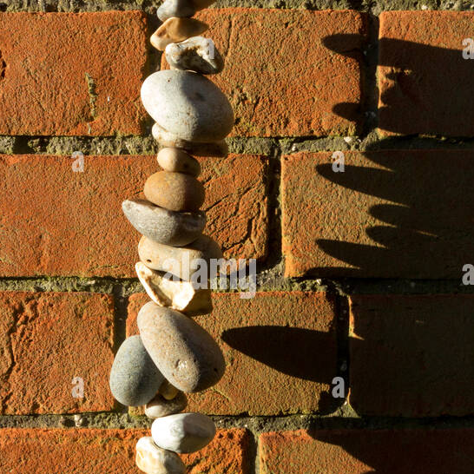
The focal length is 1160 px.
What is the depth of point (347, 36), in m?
0.58
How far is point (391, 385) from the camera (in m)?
0.58
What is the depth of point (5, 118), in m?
0.58
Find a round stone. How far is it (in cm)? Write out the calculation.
Location: (187, 106)
Endpoints: (142, 82), (232, 128)
Apparent size = √((232 - 142)² + (128 - 82)²) = 101 px
Real size ≈ 4.4 cm
Distance = focal length · real size / apparent size = 1160 · 4.4 / 101 = 50.5 cm
